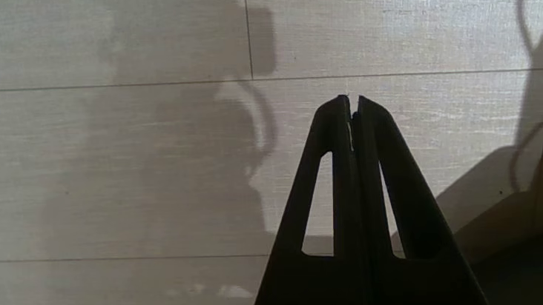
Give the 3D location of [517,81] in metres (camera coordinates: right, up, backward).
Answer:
(0.233, 0.067, -0.437)

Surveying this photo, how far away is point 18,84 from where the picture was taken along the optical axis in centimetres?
48.7

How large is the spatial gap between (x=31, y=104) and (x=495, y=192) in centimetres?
47.7

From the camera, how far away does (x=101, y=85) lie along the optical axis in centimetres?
47.8

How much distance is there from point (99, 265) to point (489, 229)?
0.43 m

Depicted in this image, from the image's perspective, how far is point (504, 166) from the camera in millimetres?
471

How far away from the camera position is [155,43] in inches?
17.94

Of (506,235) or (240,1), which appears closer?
(240,1)

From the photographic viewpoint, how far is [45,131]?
19.85 inches

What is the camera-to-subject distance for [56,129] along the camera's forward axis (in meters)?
0.50

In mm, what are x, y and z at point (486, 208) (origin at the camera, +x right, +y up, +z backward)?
(225, -58, -491)

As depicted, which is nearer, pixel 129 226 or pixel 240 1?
pixel 240 1

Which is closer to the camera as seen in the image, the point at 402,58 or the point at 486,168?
the point at 402,58

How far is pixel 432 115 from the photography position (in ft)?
1.50

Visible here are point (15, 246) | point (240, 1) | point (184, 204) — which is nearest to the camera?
point (240, 1)

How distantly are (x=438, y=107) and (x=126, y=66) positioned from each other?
0.30 m

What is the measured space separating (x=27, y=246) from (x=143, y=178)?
16.9cm

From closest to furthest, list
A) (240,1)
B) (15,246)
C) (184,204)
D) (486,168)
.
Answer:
(240,1), (486,168), (184,204), (15,246)

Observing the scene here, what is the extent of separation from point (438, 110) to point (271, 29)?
17.7 centimetres

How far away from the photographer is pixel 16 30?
0.47 meters

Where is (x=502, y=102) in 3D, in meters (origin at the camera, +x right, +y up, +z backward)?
(0.222, 0.048, -0.446)

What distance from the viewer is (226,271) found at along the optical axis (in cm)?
55.2

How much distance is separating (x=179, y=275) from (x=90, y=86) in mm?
230
